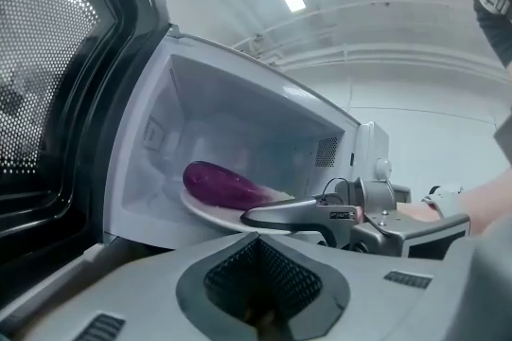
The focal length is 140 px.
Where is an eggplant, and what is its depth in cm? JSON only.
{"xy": [216, 186], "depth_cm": 13.9}
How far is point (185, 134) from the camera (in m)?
0.352
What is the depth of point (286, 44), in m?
2.163
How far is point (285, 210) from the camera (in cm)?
12.7
